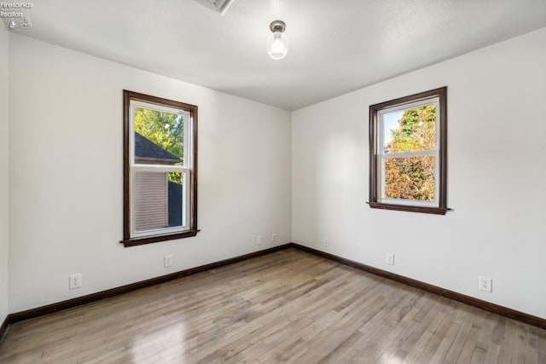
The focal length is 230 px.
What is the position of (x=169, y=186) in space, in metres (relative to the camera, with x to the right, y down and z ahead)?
(-1.35, 0.06, 3.06)

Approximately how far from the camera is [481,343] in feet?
5.98

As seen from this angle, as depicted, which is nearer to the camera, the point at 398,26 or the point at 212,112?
the point at 398,26

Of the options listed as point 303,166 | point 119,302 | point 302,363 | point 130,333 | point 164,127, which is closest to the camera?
point 302,363

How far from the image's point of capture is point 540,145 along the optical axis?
2010 mm

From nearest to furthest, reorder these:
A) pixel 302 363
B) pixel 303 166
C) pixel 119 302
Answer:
pixel 302 363 → pixel 119 302 → pixel 303 166

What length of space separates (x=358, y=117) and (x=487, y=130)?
1.43 metres

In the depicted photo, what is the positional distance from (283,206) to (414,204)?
2.10 metres

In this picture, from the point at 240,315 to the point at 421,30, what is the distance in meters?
2.99

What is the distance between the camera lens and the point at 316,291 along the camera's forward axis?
8.73 feet

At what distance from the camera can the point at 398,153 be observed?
3004 millimetres

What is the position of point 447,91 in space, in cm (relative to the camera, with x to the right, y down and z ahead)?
(187, -97, 251)

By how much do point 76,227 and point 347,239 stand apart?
330 cm

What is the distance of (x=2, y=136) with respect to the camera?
6.22 ft

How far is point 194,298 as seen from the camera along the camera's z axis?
8.20 ft

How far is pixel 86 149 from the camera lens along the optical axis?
238 cm

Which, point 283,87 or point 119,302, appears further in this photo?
point 283,87

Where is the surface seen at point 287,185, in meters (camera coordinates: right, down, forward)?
(0.26, 0.06, 4.33)

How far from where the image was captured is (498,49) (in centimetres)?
220

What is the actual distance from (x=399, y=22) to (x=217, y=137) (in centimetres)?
245

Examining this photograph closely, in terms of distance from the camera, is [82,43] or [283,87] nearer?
[82,43]

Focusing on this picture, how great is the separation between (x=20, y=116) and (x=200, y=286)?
2383 millimetres

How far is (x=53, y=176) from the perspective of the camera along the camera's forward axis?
7.23 ft
